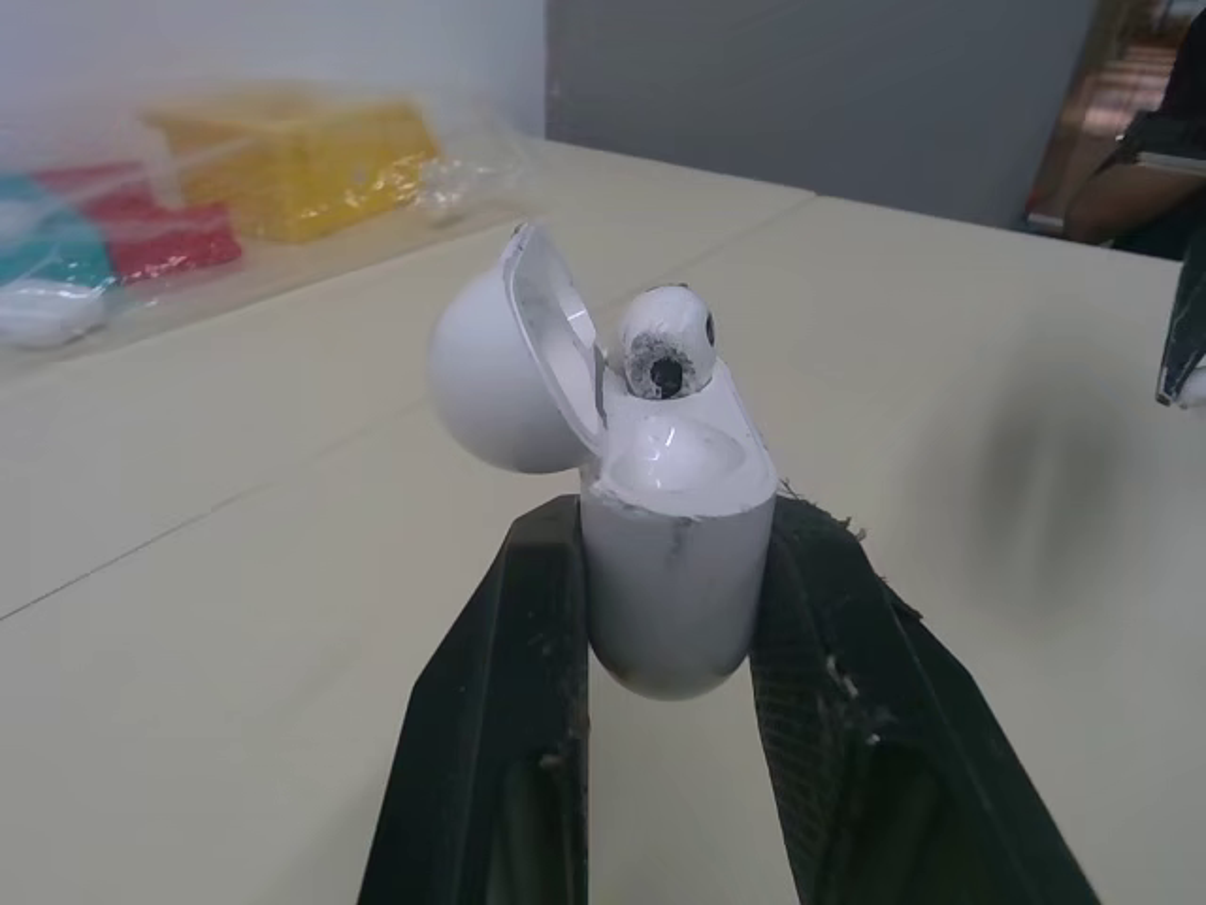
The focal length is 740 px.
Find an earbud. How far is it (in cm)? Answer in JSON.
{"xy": [668, 329], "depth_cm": 7.8}
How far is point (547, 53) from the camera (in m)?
0.933
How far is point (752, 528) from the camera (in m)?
0.072
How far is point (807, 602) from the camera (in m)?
0.068
